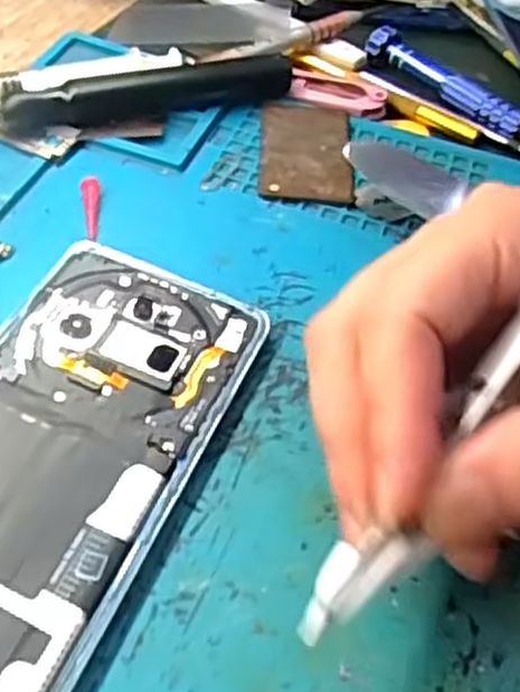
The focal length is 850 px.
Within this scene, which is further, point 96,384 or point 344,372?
point 96,384

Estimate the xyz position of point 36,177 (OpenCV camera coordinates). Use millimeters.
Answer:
(-85, -64, 312)

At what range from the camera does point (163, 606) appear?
8.63 inches

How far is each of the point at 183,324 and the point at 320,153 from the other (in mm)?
112

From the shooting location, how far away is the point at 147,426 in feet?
0.80

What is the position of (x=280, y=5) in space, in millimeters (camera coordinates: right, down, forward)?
(10, -166, 400)

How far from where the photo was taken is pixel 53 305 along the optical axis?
0.873 ft

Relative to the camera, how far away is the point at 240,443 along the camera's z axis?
0.826 feet

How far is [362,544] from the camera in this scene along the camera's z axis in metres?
0.20

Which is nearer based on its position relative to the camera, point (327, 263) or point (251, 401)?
point (251, 401)

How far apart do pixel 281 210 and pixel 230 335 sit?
0.07 m

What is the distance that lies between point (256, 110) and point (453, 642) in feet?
0.72

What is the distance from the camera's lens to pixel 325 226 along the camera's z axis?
31.7 centimetres

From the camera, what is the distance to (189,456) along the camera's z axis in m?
0.24

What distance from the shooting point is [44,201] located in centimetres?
30.8

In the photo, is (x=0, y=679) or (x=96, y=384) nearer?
(x=0, y=679)

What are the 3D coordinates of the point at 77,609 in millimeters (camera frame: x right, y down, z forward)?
(-43, 62, 208)

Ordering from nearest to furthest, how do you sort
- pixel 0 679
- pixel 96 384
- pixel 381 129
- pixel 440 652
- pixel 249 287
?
1. pixel 0 679
2. pixel 440 652
3. pixel 96 384
4. pixel 249 287
5. pixel 381 129

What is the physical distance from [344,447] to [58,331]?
10.2 cm

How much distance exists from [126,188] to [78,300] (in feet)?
0.22

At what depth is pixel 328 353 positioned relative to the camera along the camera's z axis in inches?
8.33

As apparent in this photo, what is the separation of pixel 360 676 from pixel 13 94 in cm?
23.8

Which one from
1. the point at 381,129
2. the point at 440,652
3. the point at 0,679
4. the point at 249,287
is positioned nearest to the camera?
the point at 0,679
